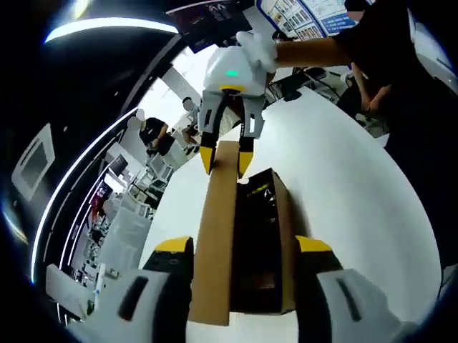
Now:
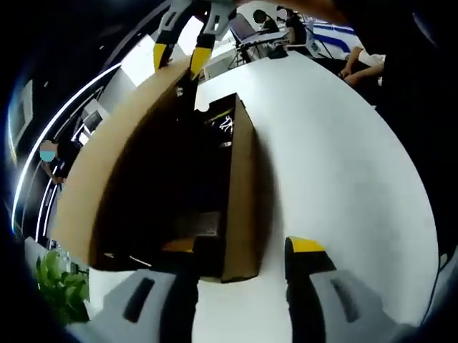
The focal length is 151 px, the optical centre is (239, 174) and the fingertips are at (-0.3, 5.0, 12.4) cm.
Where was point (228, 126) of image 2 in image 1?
[270, 201]
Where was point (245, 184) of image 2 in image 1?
[289, 247]
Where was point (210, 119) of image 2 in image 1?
[251, 192]
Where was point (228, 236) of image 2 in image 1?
[283, 286]
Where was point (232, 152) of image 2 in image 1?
[279, 228]
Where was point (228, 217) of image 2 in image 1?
[282, 275]
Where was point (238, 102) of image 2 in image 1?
[275, 177]
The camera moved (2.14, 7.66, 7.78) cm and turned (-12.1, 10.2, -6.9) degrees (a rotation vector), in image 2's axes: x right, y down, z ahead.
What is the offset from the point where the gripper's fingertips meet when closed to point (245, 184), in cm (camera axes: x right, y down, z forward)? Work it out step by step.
In image 1: (289, 247)
Lens distortion: too large to triangulate
Depth by eye ≈ 19.1 cm
Right of the camera = (x − centre x) × depth / focal length = (245 − 239) × 19.1 / 151 = 0.8 cm
Down from the camera = (y − centre y) × depth / focal length = (184 − 174) × 19.1 / 151 = 1.3 cm
From the fingertips = (right, down, depth) − fingertips = (0.8, 1.3, 19.1) − (-0.3, 5.0, 12.4) = (1.1, -3.7, 6.7) cm
If I closed now, would that point be between the fingertips? no
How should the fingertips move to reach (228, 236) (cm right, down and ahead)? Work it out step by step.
In image 1: (283, 286)
Lens distortion: too large to triangulate
Depth by eye ≈ 12.4 cm
Right of the camera ≈ -0.9 cm
Down from the camera ≈ 5.4 cm
From the fingertips = (right, down, depth) − fingertips = (-0.9, 5.4, 12.4) − (-0.3, 5.0, 12.4) = (-0.6, 0.4, 0.0) cm
If I closed now, would that point be between the fingertips? yes
